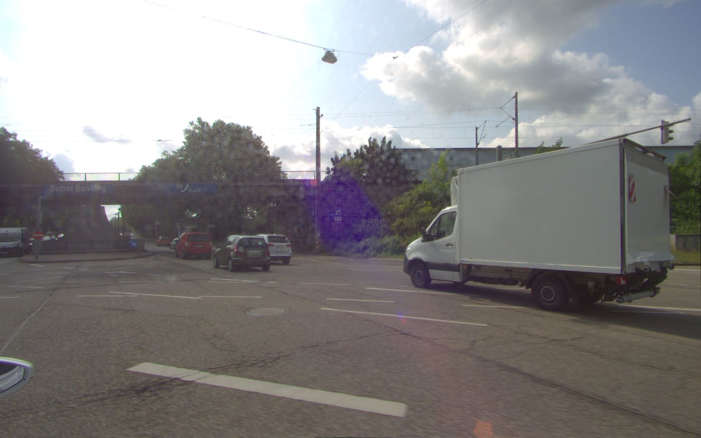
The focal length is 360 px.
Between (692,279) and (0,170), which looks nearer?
(692,279)

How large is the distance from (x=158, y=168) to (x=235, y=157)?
17512mm

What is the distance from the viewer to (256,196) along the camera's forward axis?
3529cm

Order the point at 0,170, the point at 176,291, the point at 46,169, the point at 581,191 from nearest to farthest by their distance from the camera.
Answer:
1. the point at 581,191
2. the point at 176,291
3. the point at 0,170
4. the point at 46,169

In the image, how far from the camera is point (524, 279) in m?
7.79

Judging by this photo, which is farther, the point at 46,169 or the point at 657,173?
the point at 46,169

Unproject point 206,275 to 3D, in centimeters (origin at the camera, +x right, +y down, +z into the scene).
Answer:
(-618, 206, 1530)

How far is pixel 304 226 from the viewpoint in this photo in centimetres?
3440

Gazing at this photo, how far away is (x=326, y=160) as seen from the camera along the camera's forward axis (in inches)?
2196

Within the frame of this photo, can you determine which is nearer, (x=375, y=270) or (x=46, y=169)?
(x=375, y=270)

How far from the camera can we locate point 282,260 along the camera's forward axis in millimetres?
21363

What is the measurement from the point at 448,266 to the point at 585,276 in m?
3.06

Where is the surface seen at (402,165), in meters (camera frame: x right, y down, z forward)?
(8.61, -9.76, 60.31)

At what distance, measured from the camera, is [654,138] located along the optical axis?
47.3 ft

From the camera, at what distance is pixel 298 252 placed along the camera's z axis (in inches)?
1346

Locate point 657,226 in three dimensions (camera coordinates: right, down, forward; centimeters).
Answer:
(631, 3, 739)

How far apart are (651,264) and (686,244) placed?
2288 cm

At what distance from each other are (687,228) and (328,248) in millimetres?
26899

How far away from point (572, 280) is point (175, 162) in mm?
71753

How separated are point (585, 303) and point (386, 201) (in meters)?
26.1

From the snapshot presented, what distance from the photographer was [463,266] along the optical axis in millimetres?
8656

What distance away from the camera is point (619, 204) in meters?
6.23

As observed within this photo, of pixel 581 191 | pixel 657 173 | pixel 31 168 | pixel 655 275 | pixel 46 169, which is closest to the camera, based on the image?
pixel 581 191
